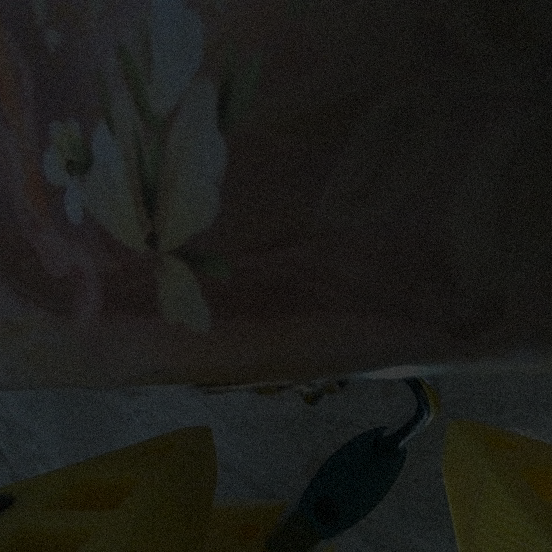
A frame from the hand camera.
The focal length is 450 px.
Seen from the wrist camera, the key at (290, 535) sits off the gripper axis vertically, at 20mm down.
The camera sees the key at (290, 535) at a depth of 97mm.
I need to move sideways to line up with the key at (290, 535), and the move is 9mm to the left.
